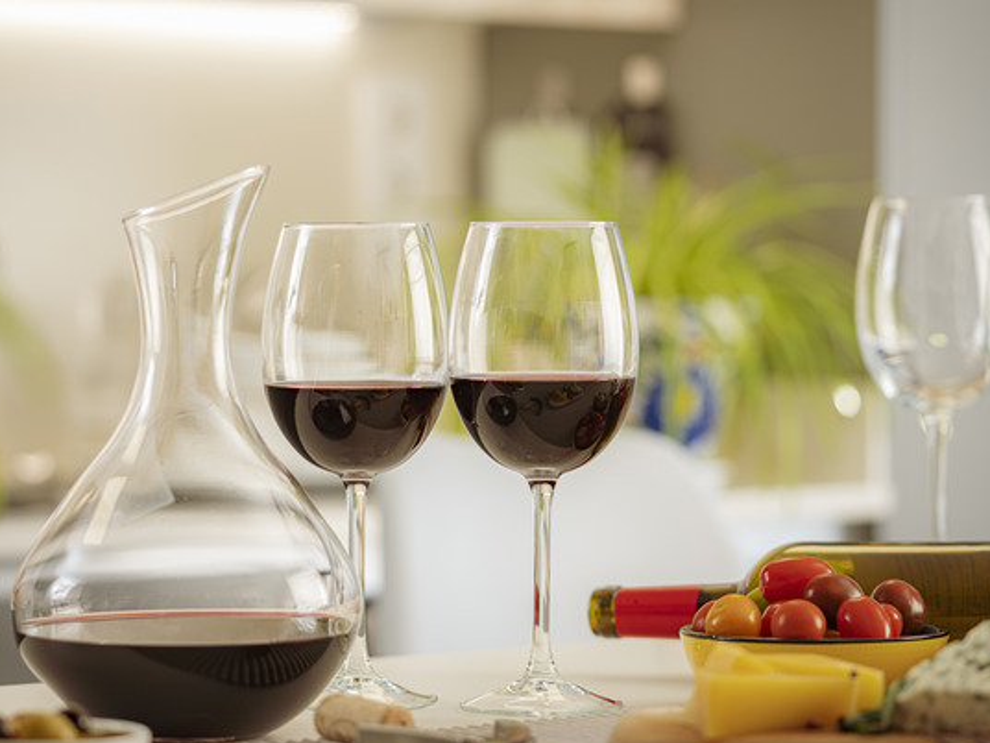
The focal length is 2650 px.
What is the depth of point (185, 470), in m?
1.202
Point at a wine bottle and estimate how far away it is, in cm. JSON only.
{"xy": [922, 566], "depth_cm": 131.5}
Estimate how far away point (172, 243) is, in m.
1.193
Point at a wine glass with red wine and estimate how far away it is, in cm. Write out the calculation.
Position in the image: (542, 392)
Edges: (542, 222), (542, 714)
Size in pixels = 714 - 222 = 492 px
True size ≈ 23.7 cm
Depth = focal length * true size / size in pixels = 2650 * 23.7 / 492 = 127.7 cm
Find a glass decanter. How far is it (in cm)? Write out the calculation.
Position in the image: (185, 522)
Edges: (185, 738), (196, 189)
Size in pixels = sqrt((196 - 185)^2 + (738 - 189)^2) = 549 px
True size ≈ 24.7 cm
Depth = focal length * true size / size in pixels = 2650 * 24.7 / 549 = 119.2 cm
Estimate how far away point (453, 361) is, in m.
1.295
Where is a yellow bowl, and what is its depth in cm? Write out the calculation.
Position in the image: (832, 647)
Edges: (684, 644), (942, 647)
Size in pixels = sqrt((942 - 684)^2 + (647 - 644)^2) = 258 px
True size ≈ 11.8 cm
Depth = focal length * true size / size in pixels = 2650 * 11.8 / 258 = 121.2 cm
